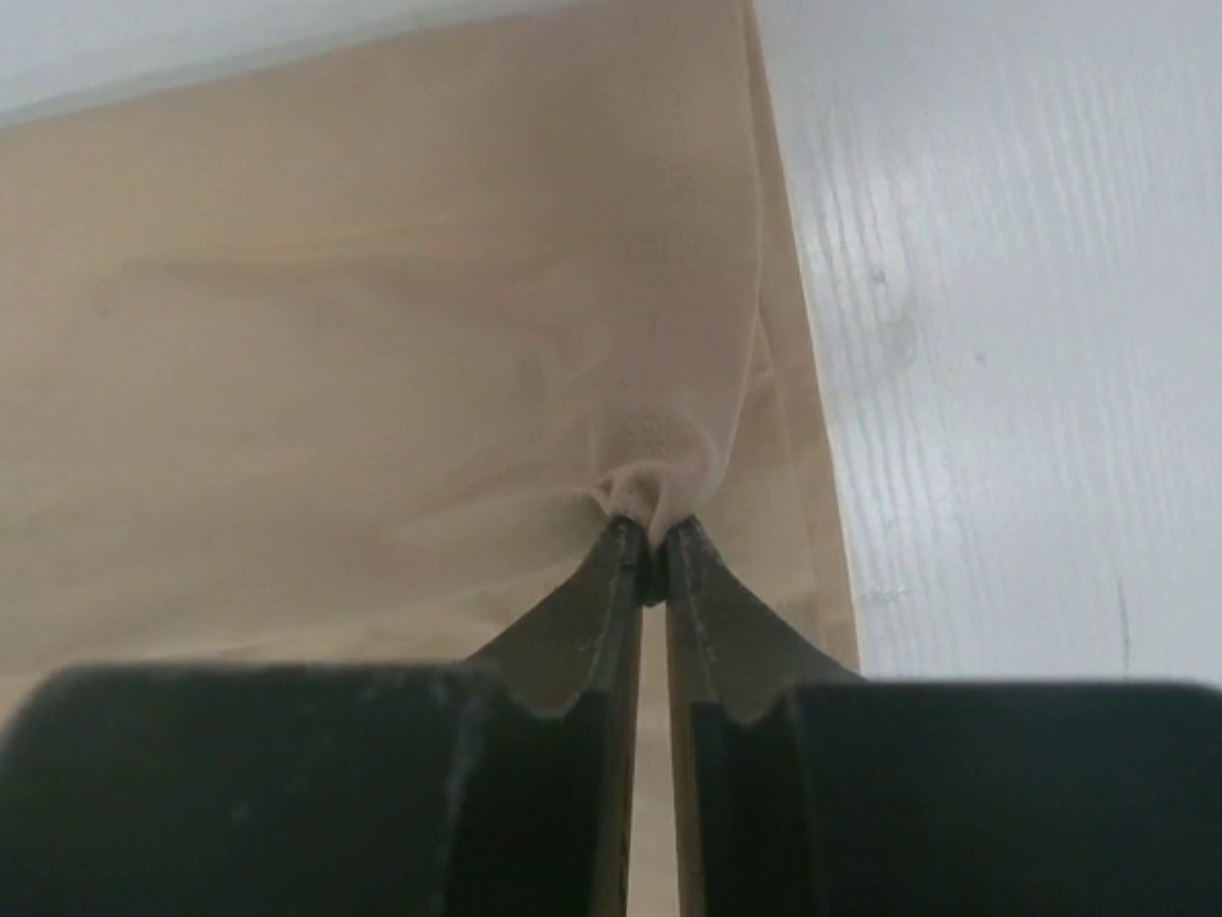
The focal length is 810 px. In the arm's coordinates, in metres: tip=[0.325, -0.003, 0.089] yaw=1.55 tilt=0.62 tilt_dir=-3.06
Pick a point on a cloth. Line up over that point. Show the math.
Cloth: pixel (363, 314)
Going straight down, the gripper lands at: (674, 439)
Offset right in the image ≈ -0.083 m
Offset up in the image ≈ 0.031 m
Image right, in the arm's axes = (cos(yaw), sin(yaw)) = (cos(1.55), sin(1.55)) = (0.021, 1.000)
Image up, in the arm's axes = (-sin(yaw), cos(yaw)) = (-1.000, 0.021)
Move = offset right * image right + offset up * image up = -0.083 * (0.021, 1.000) + 0.031 * (-1.000, 0.021) = (-0.033, -0.082) m
New position = tip + move = (0.325, -0.003) + (-0.033, -0.082) = (0.292, -0.085) m
Length of the move = sqrt((-0.033)^2 + (-0.082)^2) = 0.088 m
Lined up already (within 0.02 m)? 0.088 >= 0.02, so no
